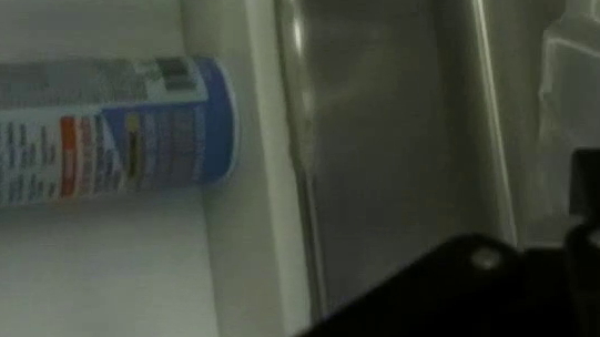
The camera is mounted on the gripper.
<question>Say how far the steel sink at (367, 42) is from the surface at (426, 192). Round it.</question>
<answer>3 in.</answer>
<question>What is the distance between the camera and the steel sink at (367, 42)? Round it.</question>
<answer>17 in.</answer>
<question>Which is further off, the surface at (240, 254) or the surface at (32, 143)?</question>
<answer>The surface at (240, 254).</answer>
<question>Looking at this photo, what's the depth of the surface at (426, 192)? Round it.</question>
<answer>17 in.</answer>
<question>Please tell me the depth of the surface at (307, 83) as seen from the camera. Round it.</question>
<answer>17 in.</answer>
